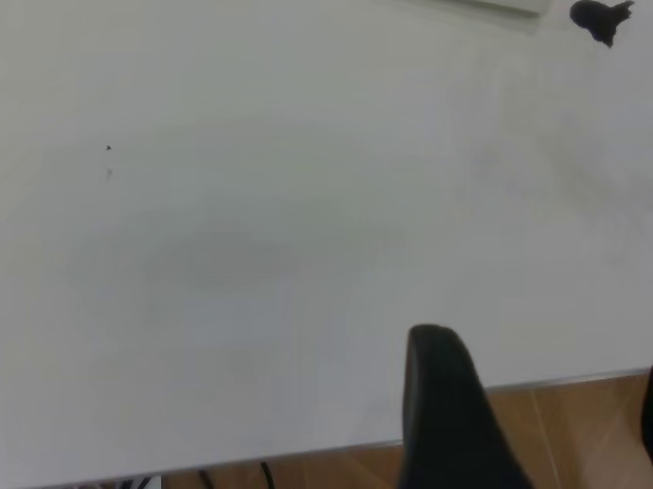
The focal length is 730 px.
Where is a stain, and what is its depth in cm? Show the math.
Location: (590, 14)
Opposite edges: (581, 0), (618, 23)
Span in pixels = √((618 − 581)² + (23 − 0)²) = 44 px
Real span ≈ 3.5 cm
Depth = focal length × real span ÷ span in pixels = 730 × 3.5 ÷ 44 = 58.1 cm
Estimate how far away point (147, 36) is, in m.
0.589
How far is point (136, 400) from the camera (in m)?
0.467
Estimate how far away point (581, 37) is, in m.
0.588
